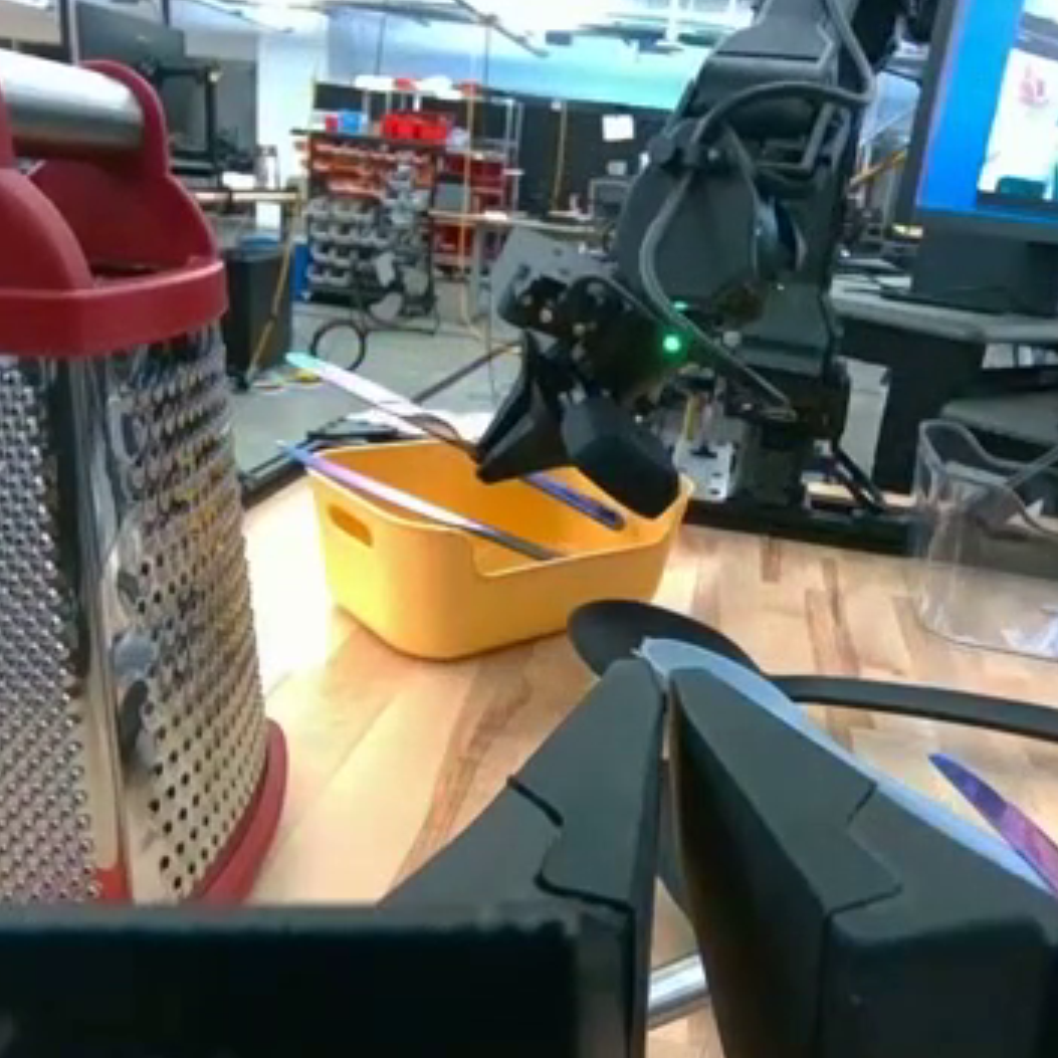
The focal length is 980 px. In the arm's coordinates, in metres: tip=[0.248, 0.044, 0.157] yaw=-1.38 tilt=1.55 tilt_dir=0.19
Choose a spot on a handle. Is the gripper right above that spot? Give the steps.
Handle: at (73, 113)
Going straight down, the gripper lands: below the image
Error right in the image ~ -0.155 m
Error up in the image ~ 0.195 m
Image right, in the arm's axes = (cos(yaw), sin(yaw)) = (cos(-1.38), sin(-1.38)) = (0.190, -0.982)
Image up, in the arm's axes = (-sin(yaw), cos(yaw)) = (0.982, 0.190)
Move = error right * image right + error up * image up = -0.155 * (0.190, -0.982) + 0.195 * (0.982, 0.190) = (0.162, 0.189) m
Target = tip + move = (0.248, 0.044) + (0.162, 0.189) = (0.410, 0.233) m
Distance to move = sqrt(0.162**2 + 0.189**2) = 0.249 m
Lined up (within 0.02 m)? 0.249 >= 0.02, so no
